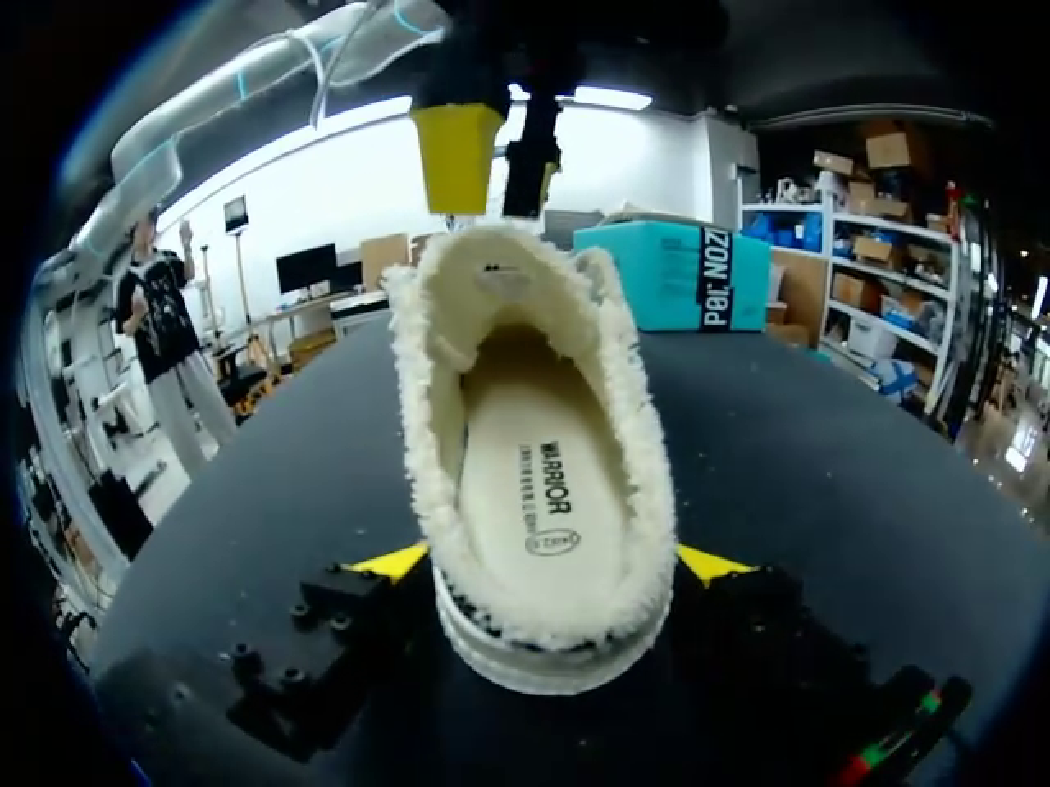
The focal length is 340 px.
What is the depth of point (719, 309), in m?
0.42
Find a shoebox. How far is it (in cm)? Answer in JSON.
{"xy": [691, 274], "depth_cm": 39.0}
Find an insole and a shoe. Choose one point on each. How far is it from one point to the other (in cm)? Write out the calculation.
Insole: pixel (542, 482), depth ≈ 12.5 cm
Shoe: pixel (476, 332), depth ≈ 14.8 cm
Difference across the image ≈ 6.9 cm
Depth difference = 14.8 − 12.5 = 2.3 cm
Straight-line distance = √(difference across the image² + depth difference²) = √(6.9² + 2.3²) = 7.3 cm
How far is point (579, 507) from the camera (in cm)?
11.3
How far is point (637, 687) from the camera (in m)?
0.08
